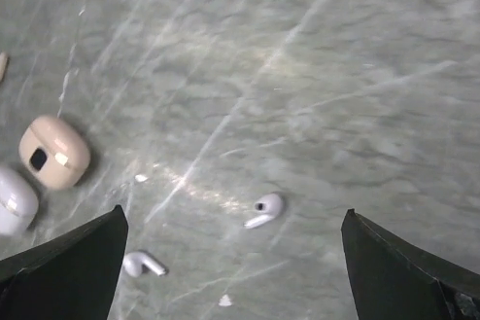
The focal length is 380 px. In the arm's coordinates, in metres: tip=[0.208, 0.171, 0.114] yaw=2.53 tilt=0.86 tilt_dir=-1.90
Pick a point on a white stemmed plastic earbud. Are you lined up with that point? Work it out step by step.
White stemmed plastic earbud: pixel (270, 206)
Going straight down, the gripper lands at: (290, 191)
Error right in the picture ≈ -0.009 m
Error up in the picture ≈ -0.009 m
Picture right, in the arm's axes = (cos(yaw), sin(yaw)) = (cos(2.53), sin(2.53)) = (-0.819, 0.574)
Picture up, in the arm's axes = (-sin(yaw), cos(yaw)) = (-0.574, -0.819)
Move = error right * picture right + error up * picture up = -0.009 * (-0.819, 0.574) + (-0.009) * (-0.574, -0.819) = (0.013, 0.002) m
Goal = tip + move = (0.208, 0.171) + (0.013, 0.002) = (0.221, 0.173) m
Length of the move = sqrt(0.013^2 + 0.002^2) = 0.013 m
Lined up (within 0.02 m)? 0.013 < 0.02, so yes
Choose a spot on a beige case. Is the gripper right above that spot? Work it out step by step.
Beige case: pixel (54, 153)
Going straight down, the gripper lands at: (290, 191)
Error right in the picture ≈ -0.165 m
Error up in the picture ≈ 0.025 m
Picture right, in the arm's axes = (cos(yaw), sin(yaw)) = (cos(2.53), sin(2.53)) = (-0.819, 0.574)
Picture up, in the arm's axes = (-sin(yaw), cos(yaw)) = (-0.574, -0.819)
Move = error right * picture right + error up * picture up = -0.165 * (-0.819, 0.574) + 0.025 * (-0.574, -0.819) = (0.121, -0.115) m
Goal = tip + move = (0.208, 0.171) + (0.121, -0.115) = (0.329, 0.056) m
Length of the move = sqrt(0.121^2 + (-0.115)^2) = 0.167 m
Lined up (within 0.02 m)? 0.167 >= 0.02, so no
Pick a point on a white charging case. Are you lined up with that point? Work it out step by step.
White charging case: pixel (4, 199)
Going straight down, the gripper lands at: (290, 191)
Error right in the picture ≈ -0.216 m
Error up in the picture ≈ -0.011 m
Picture right, in the arm's axes = (cos(yaw), sin(yaw)) = (cos(2.53), sin(2.53)) = (-0.819, 0.574)
Picture up, in the arm's axes = (-sin(yaw), cos(yaw)) = (-0.574, -0.819)
Move = error right * picture right + error up * picture up = -0.216 * (-0.819, 0.574) + (-0.011) * (-0.574, -0.819) = (0.183, -0.115) m
Goal = tip + move = (0.208, 0.171) + (0.183, -0.115) = (0.391, 0.056) m
Length of the move = sqrt(0.183^2 + (-0.115)^2) = 0.216 m
Lined up (within 0.02 m)? 0.216 >= 0.02, so no
